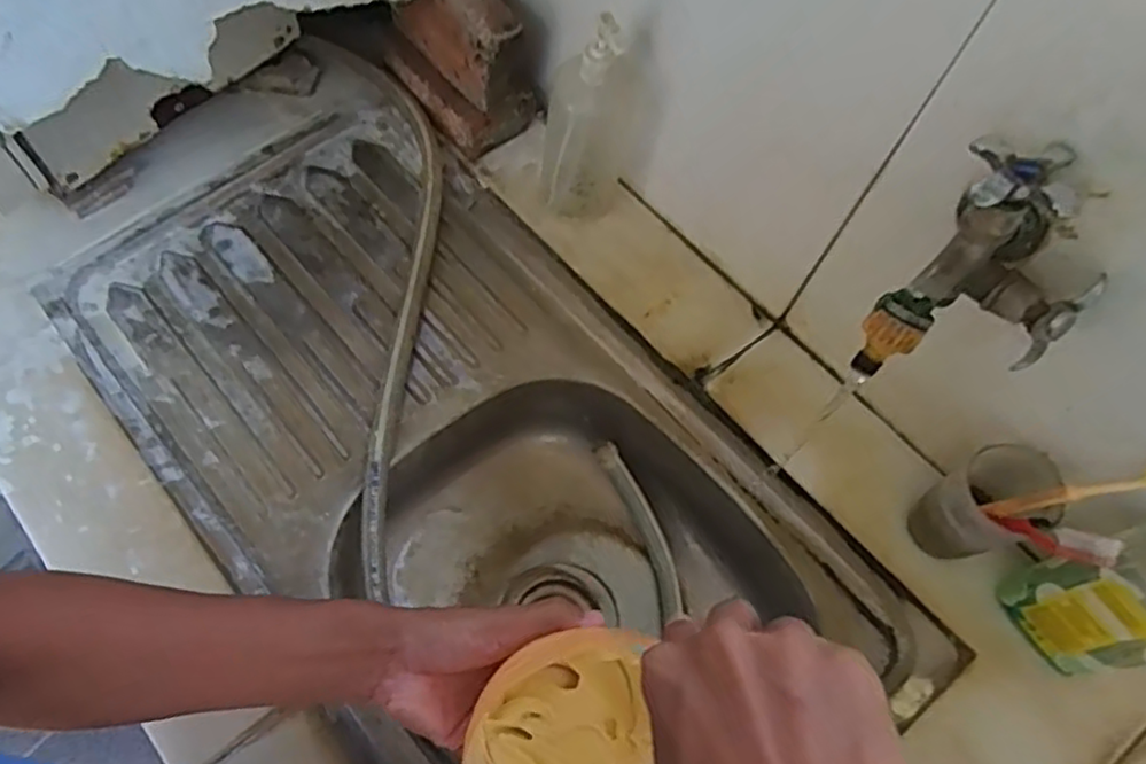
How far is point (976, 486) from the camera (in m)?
0.530
